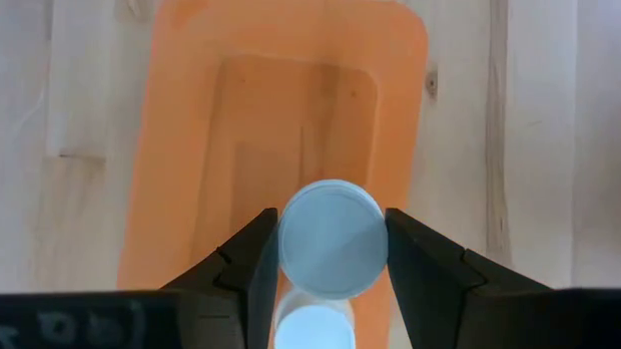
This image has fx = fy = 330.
the surface at (339, 287) vs the surface at (329, 159) farther: The surface at (329, 159)
the surface at (422, 161) z-depth: 211 mm
range to the surface at (365, 140): 212 mm
the surface at (139, 140) depth (from camera): 217 mm
the surface at (583, 163) camera depth: 208 mm
the surface at (48, 233) depth estimate: 218 mm
